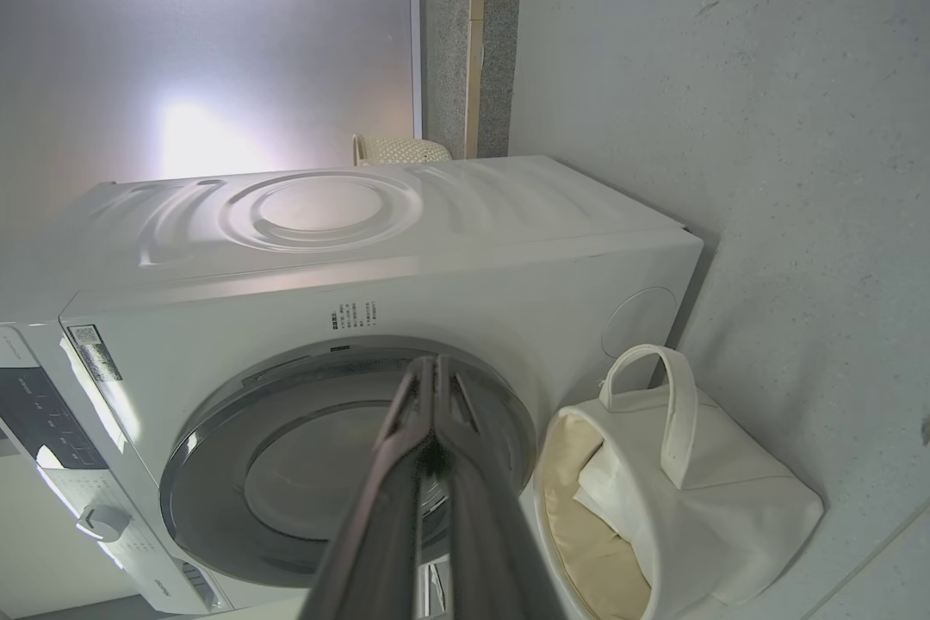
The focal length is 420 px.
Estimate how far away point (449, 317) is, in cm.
43.0
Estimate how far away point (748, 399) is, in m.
0.466
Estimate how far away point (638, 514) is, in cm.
37.7
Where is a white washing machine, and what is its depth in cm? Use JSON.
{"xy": [183, 341], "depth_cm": 37.0}
